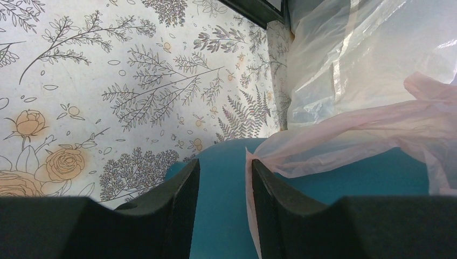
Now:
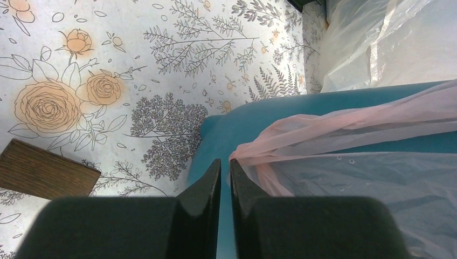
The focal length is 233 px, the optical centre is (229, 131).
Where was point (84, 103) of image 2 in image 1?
[46, 184]
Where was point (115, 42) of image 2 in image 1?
[72, 113]
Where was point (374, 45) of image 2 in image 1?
[336, 62]
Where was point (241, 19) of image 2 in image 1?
[204, 52]
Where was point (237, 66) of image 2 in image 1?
[204, 101]
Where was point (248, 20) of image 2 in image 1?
[212, 51]
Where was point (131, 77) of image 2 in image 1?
[94, 144]
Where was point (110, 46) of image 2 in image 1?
[66, 118]
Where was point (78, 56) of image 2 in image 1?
[32, 138]
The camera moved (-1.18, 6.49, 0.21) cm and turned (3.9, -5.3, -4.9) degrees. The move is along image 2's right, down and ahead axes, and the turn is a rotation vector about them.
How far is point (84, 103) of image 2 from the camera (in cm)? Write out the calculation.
Same point in image 1: (46, 184)
Lens distortion: small
Without the rotation = (46, 184) rotated by (-3.9, 5.3, 4.9) degrees = (72, 183)
Shift in y = 183 - 103 = 80 px
Pixels from centre = 183 - 131 = 52 px
Depth = (focal length * move down - pixels from centre * move ahead) / shift = (233 * 6.49 - 52 * 0.21) / 80 = (1512.17 - 10.92) / 80 = 1501.25 / 80 = 18.8 cm
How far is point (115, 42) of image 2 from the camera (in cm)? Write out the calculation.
Same point in image 1: (72, 113)
Lens distortion: small
Without the rotation = (72, 113) rotated by (-3.9, 5.3, 4.9) degrees = (103, 118)
Shift in y = 118 - 42 = 76 px
Pixels from centre = 118 - 131 = -13 px
Depth = (focal length * move down - pixels from centre * move ahead) / shift = (233 * 6.49 - (-13) * 0.21) / 76 = (1512.17 - (-2.73)) / 76 = 1514.9 / 76 = 19.9 cm
